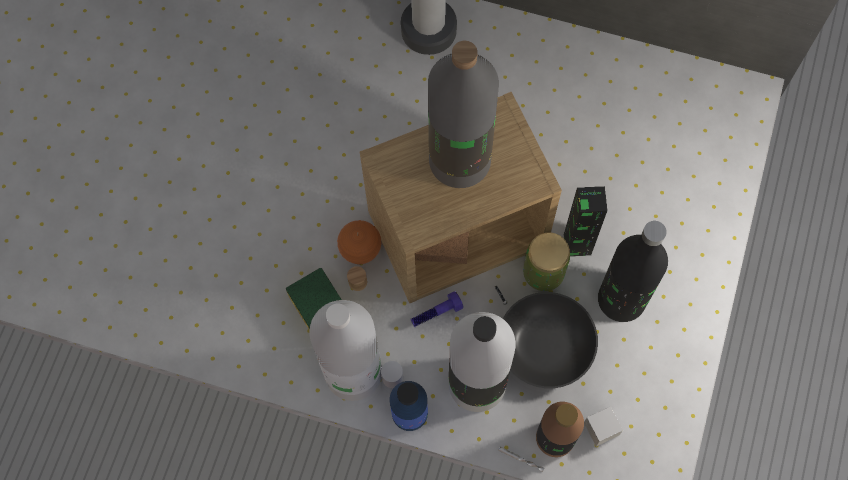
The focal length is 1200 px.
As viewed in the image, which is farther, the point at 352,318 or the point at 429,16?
the point at 429,16

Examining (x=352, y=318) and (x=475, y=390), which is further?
(x=475, y=390)

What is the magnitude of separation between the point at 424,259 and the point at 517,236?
15.2 cm

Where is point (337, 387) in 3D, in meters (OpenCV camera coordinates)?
(-0.126, 0.215, 1.748)

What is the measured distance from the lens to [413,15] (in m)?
1.963

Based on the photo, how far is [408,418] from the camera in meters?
1.711

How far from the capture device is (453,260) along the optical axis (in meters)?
1.864

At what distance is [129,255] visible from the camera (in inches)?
74.79

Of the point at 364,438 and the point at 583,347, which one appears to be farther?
the point at 364,438

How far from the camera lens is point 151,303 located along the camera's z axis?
1.872 meters

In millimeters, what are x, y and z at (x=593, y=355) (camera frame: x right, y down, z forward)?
(254, 173, 1798)

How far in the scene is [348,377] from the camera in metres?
1.675

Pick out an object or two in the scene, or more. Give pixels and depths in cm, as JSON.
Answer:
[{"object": "block", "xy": [603, 426], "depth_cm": 175.8}, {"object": "bowl", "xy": [551, 339], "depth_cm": 184.1}]

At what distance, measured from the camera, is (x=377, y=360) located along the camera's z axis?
1.716 metres

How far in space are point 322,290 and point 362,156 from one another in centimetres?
25.0

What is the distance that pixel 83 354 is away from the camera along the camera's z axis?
2.483 metres

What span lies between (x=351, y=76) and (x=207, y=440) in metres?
0.855

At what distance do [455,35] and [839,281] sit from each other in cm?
105.6
